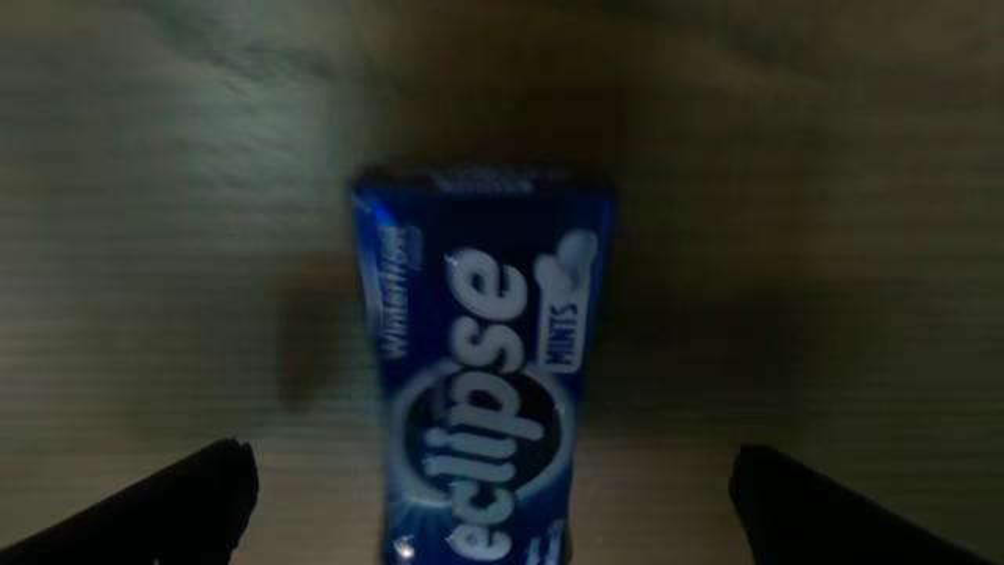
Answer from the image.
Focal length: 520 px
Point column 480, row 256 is 2.3 cm above the table.
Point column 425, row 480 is 2.4 cm above the table.
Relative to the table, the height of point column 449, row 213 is 2.3 cm.
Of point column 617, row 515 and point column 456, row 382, point column 456, row 382 is higher.
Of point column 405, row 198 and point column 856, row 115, point column 405, row 198 is higher.
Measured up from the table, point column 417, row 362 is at 2.4 cm.
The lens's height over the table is 9.5 cm.
